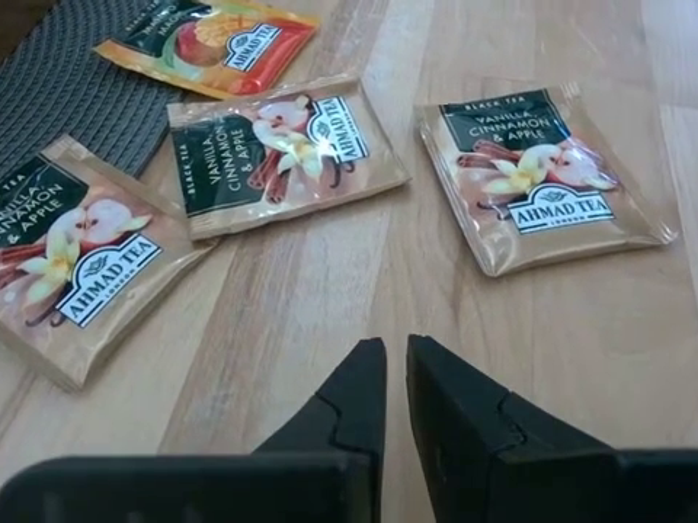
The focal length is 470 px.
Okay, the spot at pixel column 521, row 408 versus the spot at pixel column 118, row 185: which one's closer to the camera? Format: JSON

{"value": "spot at pixel column 521, row 408"}

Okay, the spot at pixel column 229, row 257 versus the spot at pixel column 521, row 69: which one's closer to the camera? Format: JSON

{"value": "spot at pixel column 229, row 257"}

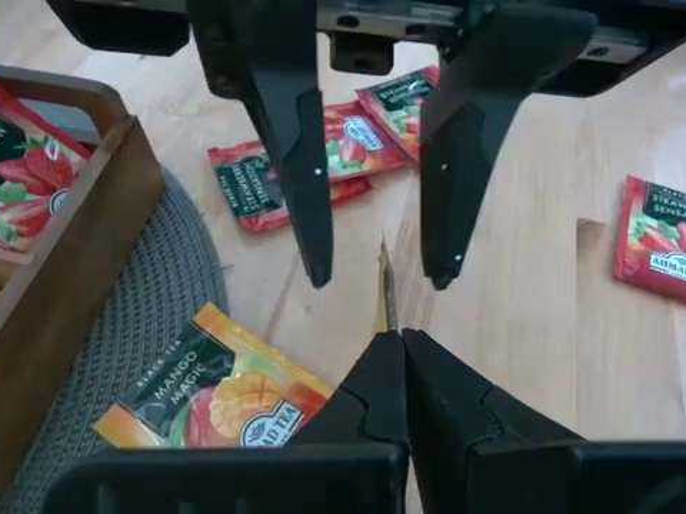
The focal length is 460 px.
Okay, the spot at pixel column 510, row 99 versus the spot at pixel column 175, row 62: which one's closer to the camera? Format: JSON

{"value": "spot at pixel column 510, row 99"}

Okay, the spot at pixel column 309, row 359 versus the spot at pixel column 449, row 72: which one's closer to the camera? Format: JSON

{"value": "spot at pixel column 449, row 72"}

